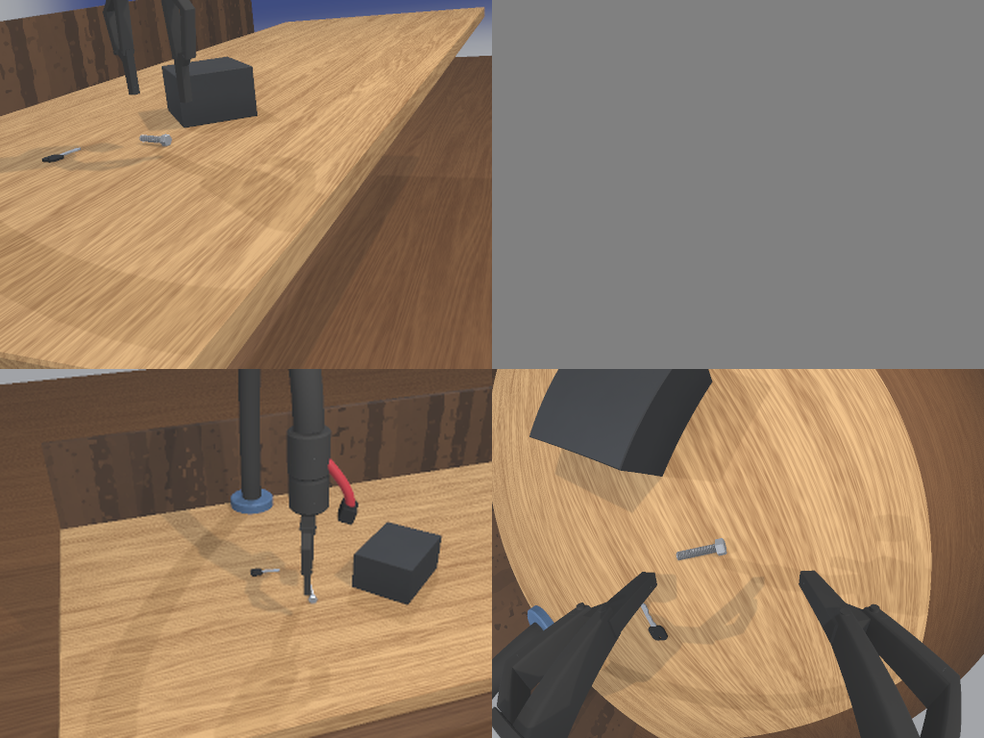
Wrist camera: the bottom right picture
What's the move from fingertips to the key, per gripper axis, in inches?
Left by 3.4 inches, down by 3.6 inches, forward by 2.1 inches.
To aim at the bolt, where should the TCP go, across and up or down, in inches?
Left by 0.9 inches, up by 0.1 inches.
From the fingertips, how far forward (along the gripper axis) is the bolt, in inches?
1.9 inches.
